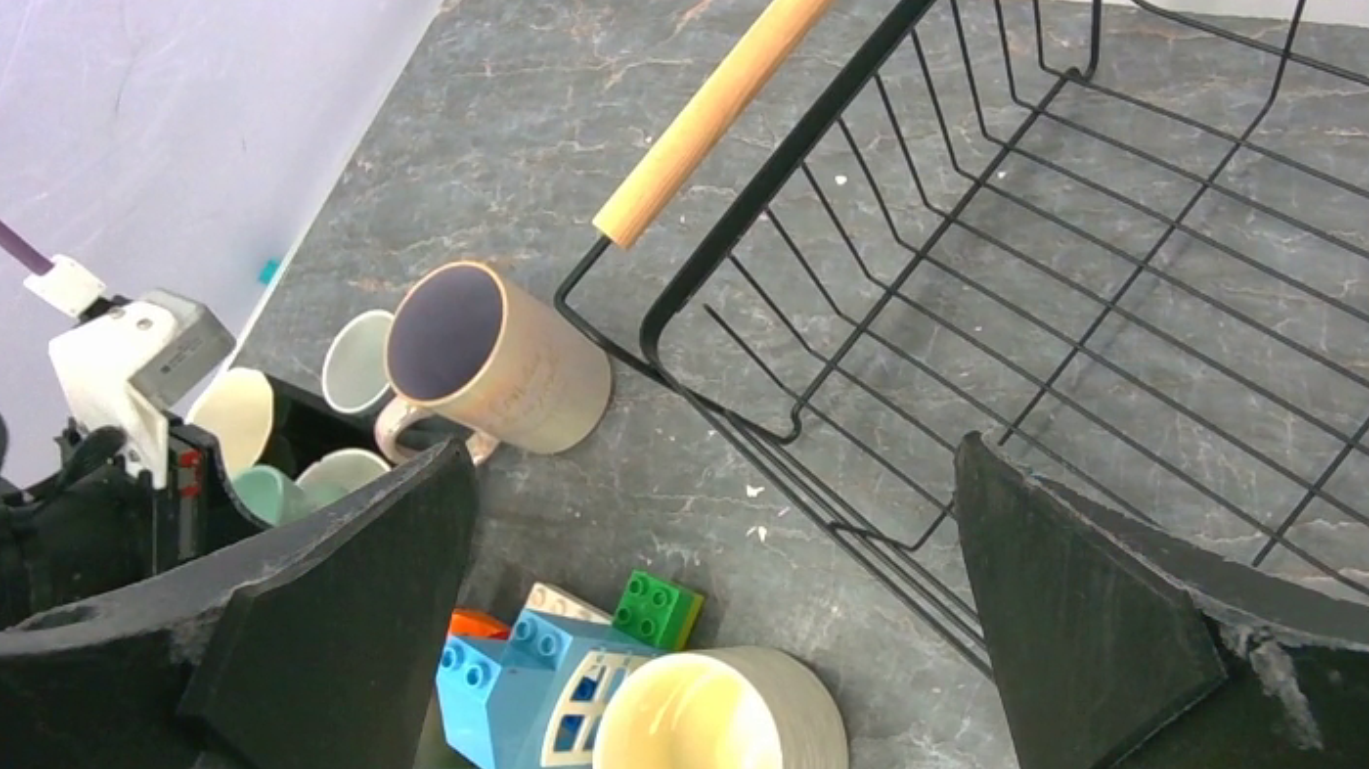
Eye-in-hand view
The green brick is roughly 0.041 metres across.
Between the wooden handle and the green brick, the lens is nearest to the wooden handle.
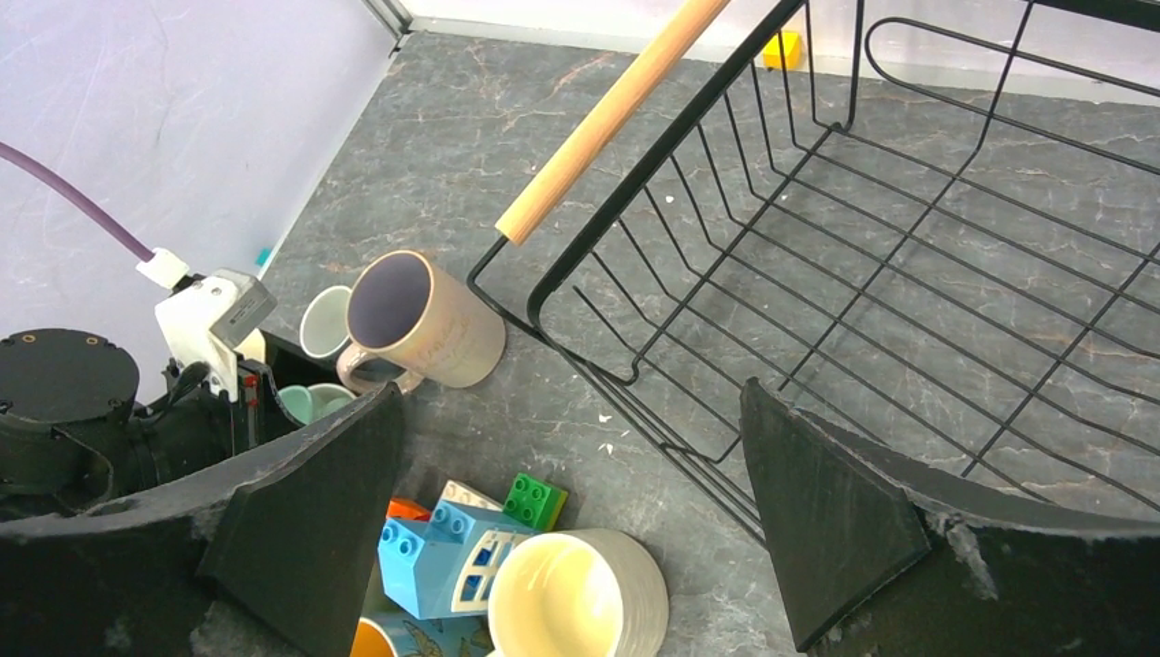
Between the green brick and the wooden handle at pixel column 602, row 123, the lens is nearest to the wooden handle.
